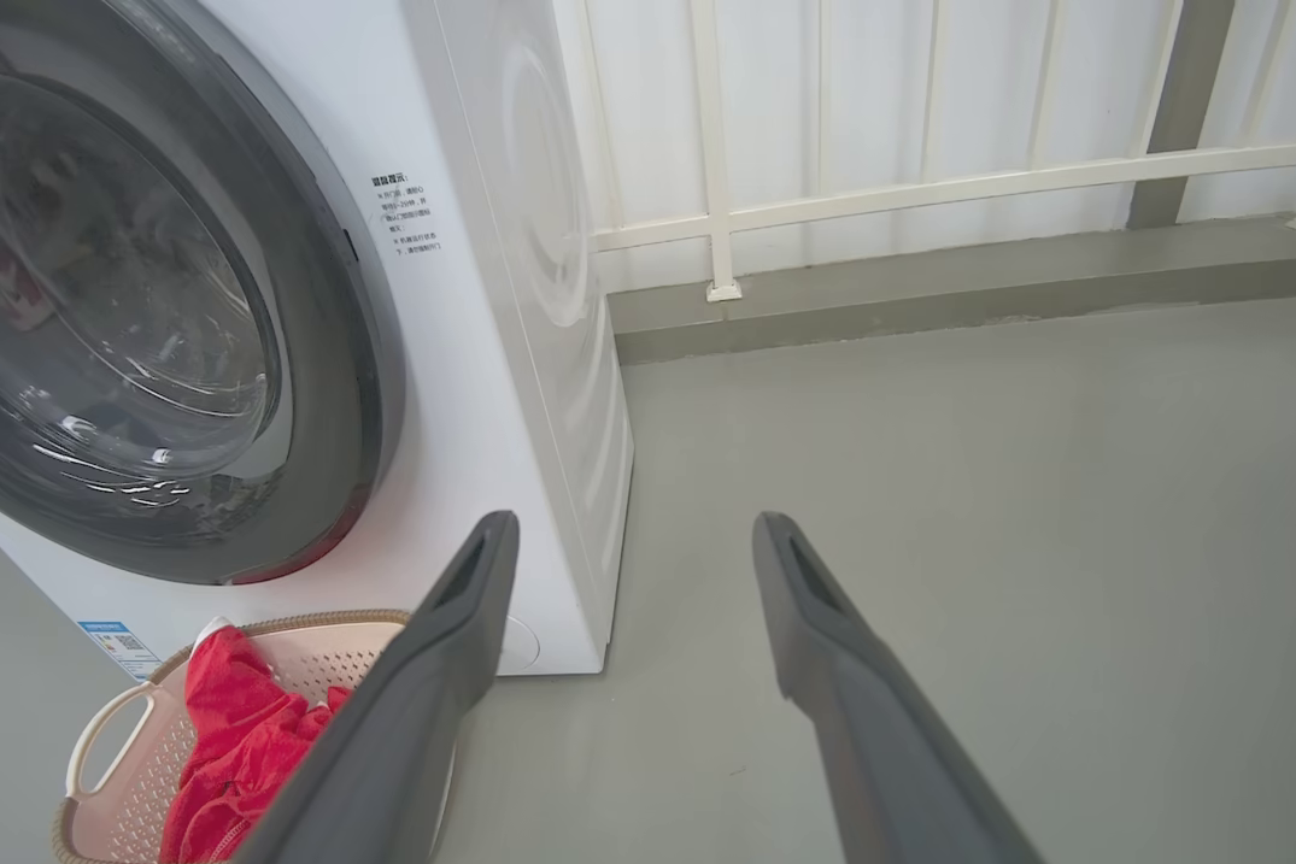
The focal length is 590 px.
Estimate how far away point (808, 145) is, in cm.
101.0
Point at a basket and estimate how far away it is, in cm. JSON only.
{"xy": [320, 648], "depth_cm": 54.4}
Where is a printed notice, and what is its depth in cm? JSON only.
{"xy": [400, 194], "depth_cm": 33.2}
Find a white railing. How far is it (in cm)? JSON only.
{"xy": [1118, 170], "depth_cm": 94.2}
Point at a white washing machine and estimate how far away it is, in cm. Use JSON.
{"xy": [228, 327], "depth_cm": 41.6}
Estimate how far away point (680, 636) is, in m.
0.596
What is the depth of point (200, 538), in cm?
45.7
